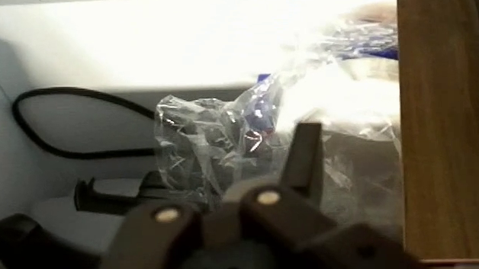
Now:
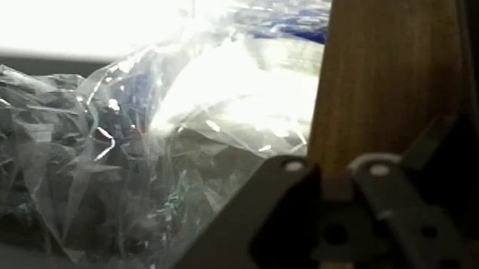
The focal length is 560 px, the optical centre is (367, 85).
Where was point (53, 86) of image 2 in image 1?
[202, 107]
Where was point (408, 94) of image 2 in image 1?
[457, 85]
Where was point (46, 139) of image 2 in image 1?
[205, 144]
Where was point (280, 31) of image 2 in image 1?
[360, 53]
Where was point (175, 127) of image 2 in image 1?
[296, 125]
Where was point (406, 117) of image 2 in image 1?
[458, 99]
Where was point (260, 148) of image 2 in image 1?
[360, 132]
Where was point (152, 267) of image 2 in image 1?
hidden
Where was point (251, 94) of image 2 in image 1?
[348, 98]
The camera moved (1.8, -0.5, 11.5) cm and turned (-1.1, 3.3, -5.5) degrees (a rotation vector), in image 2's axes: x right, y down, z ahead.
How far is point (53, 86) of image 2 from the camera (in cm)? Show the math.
Match in image 1: (202, 107)
Lens distortion: small
With the camera's turn undone = (202, 107) rotated by (1.1, -3.3, 5.5) degrees = (166, 79)
Parallax in x = 166 - 53 = 113 px
Pixels from centre = 166 - 367 = -201 px
Depth = (focal length * move right - pixels from centre * move ahead) / parallax = (560 * 1.8 - (-201) * 11.5) / 113 = (1008 - (-2311.5)) / 113 = 3319.5 / 113 = 29.4 cm
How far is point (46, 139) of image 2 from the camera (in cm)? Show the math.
Match in image 1: (205, 144)
Lens distortion: small
With the camera's turn undone = (205, 144) rotated by (1.1, -3.3, 5.5) degrees = (165, 117)
Parallax in x = 165 - 46 = 119 px
Pixels from centre = 165 - 367 = -202 px
Depth = (focal length * move right - pixels from centre * move ahead) / parallax = (560 * 1.8 - (-202) * 11.5) / 119 = (1008 - (-2323)) / 119 = 3331 / 119 = 28.0 cm
